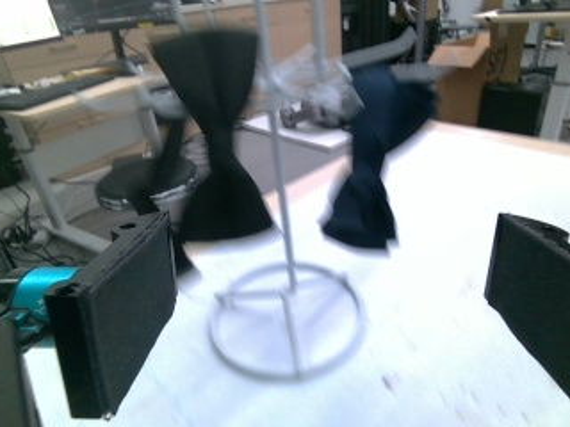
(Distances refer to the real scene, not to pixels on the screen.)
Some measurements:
The estimated distance from the spot at <380, 221> to the spot at <180, 367> is 8 in.
The distance between the lens and the spot at <380, 221> is 10 in.
From the lens, the spot at <27, 228> is about 71 in away.
